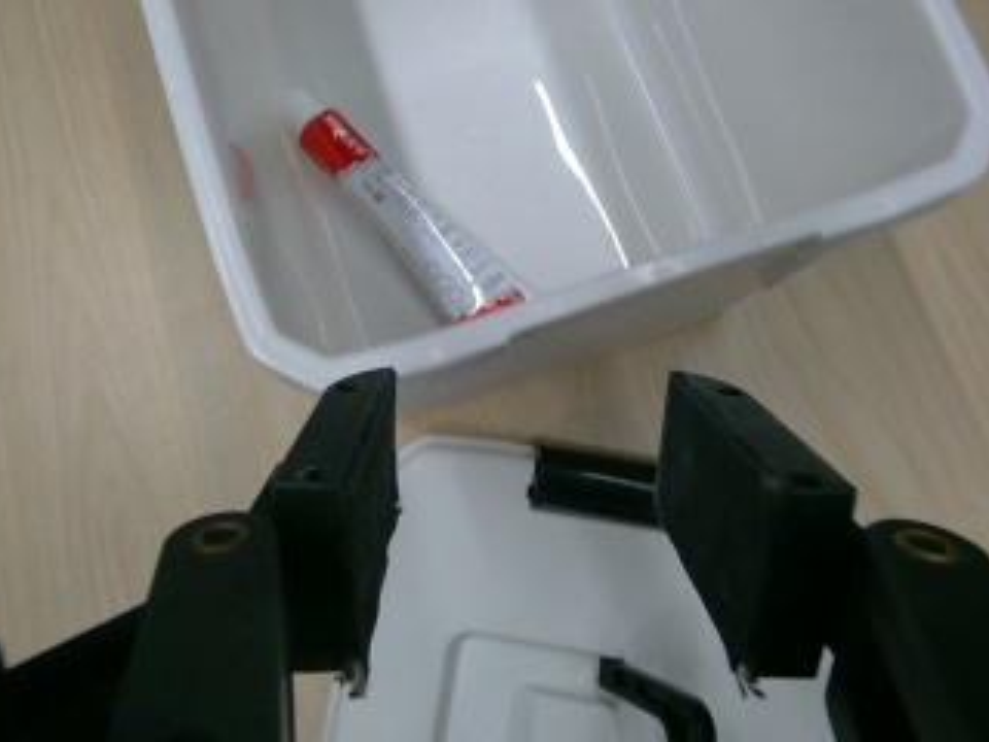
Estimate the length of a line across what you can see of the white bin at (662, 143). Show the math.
True size ~ 14.9 cm
Edges: (199, 204), (928, 204)
Apparent size = 928 - 199 = 729 px
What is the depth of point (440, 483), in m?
0.237
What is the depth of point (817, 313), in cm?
27.9
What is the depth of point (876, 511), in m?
0.263
